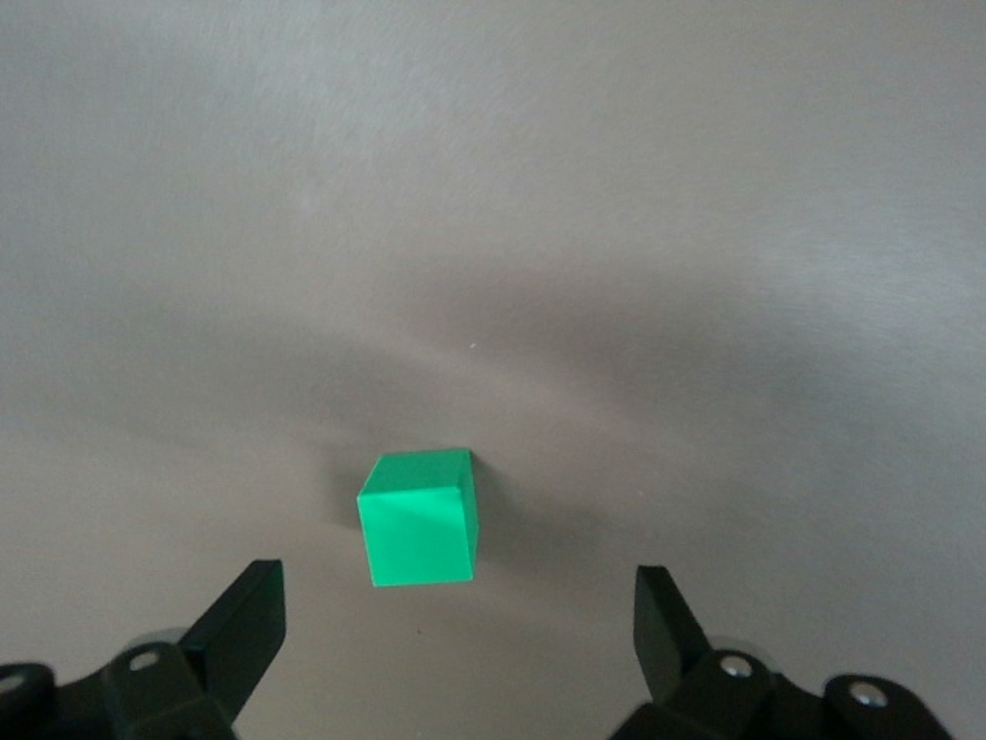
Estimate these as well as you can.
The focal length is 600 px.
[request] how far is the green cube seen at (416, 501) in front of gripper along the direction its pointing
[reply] around 2.0 cm
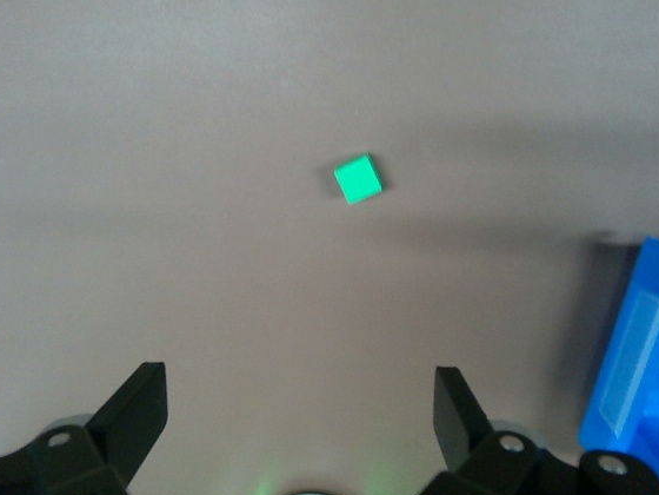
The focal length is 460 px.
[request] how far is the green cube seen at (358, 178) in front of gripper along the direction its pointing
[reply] around 29.0 cm
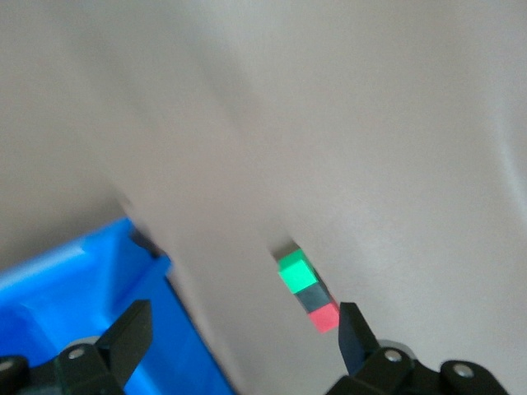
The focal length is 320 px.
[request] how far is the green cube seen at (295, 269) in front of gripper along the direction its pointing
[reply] around 21.1 cm
